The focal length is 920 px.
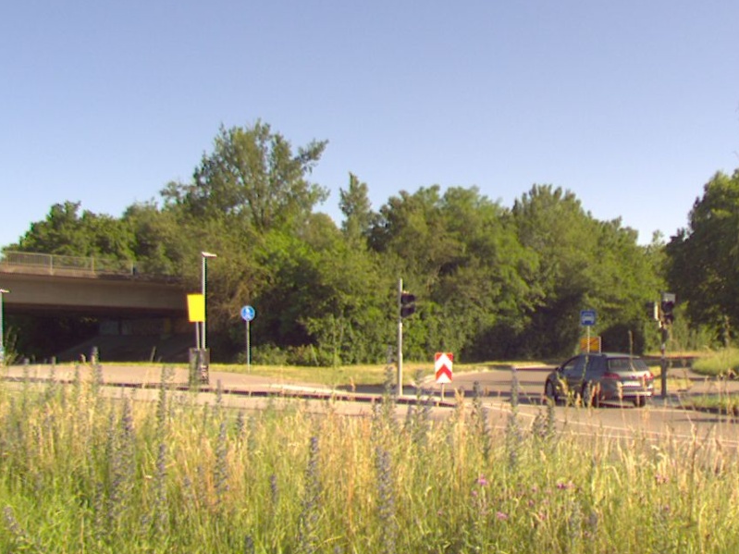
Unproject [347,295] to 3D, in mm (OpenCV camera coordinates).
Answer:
(-1352, 1249, 62553)

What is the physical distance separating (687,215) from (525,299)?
15537mm

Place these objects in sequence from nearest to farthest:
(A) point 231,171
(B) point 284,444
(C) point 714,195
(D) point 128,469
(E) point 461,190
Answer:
(B) point 284,444 → (D) point 128,469 → (C) point 714,195 → (A) point 231,171 → (E) point 461,190

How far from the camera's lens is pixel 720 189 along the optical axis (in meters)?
65.2

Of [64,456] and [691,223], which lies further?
[691,223]

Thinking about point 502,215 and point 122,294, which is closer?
point 122,294

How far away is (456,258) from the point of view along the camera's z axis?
233ft

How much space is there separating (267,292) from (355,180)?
50.2ft

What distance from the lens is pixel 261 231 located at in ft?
221

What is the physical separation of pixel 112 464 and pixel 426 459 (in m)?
2.08

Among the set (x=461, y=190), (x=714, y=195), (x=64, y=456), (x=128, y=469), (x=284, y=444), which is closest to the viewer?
(x=284, y=444)

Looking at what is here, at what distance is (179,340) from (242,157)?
75.3ft

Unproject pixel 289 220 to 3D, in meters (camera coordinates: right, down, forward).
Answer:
(-5.57, -3.94, 68.09)

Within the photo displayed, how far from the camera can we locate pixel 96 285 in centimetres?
6588

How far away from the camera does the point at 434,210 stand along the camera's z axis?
7860 cm

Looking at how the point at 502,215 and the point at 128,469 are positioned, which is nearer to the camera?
the point at 128,469

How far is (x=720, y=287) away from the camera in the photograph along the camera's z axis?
66.2m

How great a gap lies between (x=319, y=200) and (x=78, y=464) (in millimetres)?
62220

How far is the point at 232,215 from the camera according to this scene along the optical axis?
229 feet

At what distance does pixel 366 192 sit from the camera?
258 feet

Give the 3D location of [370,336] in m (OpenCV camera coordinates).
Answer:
(0.15, 3.95, 63.52)

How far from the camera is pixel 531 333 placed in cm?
7582

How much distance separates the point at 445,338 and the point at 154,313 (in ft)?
84.1
